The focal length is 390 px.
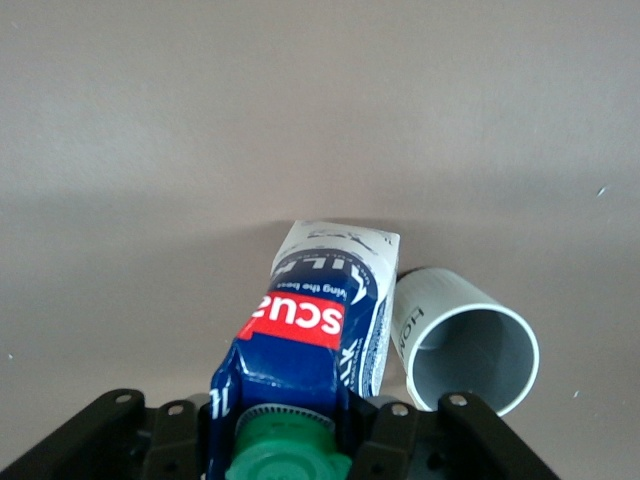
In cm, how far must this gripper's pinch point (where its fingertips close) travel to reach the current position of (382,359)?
5.3

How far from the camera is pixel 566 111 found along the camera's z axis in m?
0.299

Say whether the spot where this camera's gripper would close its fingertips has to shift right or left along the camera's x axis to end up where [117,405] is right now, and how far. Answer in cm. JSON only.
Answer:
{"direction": "left", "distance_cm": 4.7}

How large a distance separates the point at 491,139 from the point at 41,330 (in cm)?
40.4

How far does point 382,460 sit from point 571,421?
36.4 cm

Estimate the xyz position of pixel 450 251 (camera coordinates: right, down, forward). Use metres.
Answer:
(0.105, 0.006, 0.320)

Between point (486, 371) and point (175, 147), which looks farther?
point (175, 147)

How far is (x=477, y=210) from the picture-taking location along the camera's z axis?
313mm

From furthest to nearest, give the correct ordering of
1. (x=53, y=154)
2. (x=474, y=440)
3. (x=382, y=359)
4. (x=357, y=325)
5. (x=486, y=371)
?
(x=53, y=154) > (x=486, y=371) > (x=382, y=359) > (x=357, y=325) > (x=474, y=440)

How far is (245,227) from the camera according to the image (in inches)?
12.31

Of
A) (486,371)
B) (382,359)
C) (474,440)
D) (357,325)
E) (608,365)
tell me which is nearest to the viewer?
(474,440)

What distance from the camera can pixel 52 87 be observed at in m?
0.289

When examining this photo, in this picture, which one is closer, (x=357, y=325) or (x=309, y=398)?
(x=309, y=398)

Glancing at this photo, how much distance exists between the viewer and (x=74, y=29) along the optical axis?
0.281 meters

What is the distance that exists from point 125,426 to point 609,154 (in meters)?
0.368

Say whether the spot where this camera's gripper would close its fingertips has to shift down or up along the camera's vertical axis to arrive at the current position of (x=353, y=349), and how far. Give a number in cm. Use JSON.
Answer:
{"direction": "up", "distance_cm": 2.1}

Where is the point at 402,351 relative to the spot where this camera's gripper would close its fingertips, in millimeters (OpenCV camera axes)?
(63, 9, 94)

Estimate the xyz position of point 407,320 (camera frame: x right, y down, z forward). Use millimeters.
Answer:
(58, 52, 265)

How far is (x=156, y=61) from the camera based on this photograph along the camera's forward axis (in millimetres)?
287

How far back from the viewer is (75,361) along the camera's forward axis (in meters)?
0.333

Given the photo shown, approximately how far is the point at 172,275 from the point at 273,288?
0.671 feet

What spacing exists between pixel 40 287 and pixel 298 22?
0.973 feet

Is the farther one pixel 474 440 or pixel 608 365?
pixel 608 365

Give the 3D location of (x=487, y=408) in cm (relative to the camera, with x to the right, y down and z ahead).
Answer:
(4.6, 4.6, 10.8)

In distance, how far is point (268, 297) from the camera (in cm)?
13.8

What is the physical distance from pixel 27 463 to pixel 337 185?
0.253m

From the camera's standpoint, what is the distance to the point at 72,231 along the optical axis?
1.019ft
